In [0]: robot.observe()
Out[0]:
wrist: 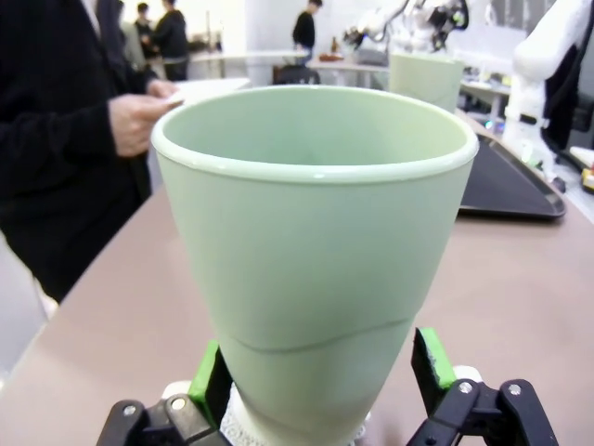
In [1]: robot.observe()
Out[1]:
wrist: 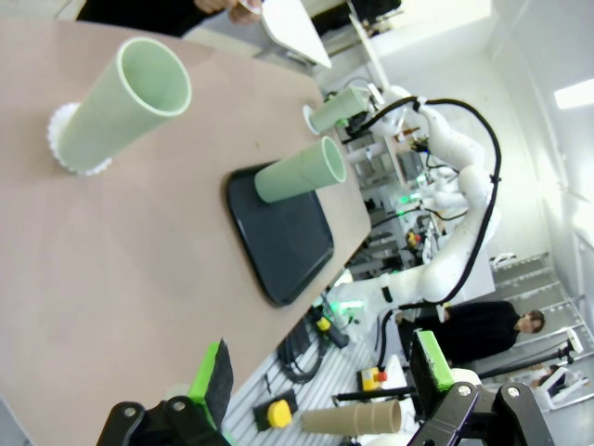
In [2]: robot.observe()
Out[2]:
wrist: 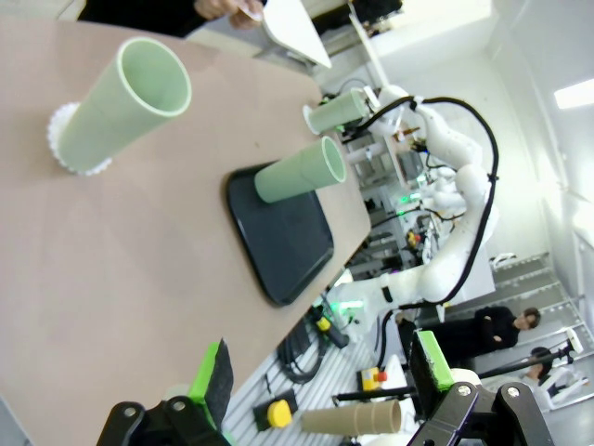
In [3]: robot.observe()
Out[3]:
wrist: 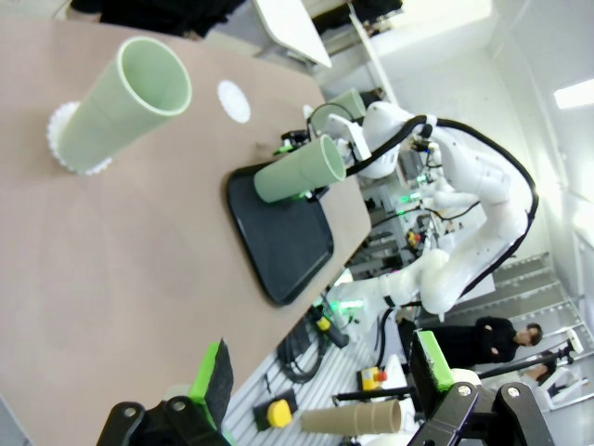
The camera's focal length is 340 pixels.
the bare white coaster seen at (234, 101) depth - 664 mm.
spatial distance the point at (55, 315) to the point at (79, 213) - 118 mm.
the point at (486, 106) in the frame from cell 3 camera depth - 4121 mm.
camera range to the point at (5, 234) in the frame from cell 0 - 399 mm.
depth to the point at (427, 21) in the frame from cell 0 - 785 mm.
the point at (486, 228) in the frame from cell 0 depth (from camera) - 332 mm.
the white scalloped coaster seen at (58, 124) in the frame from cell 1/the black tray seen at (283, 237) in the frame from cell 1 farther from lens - The black tray.
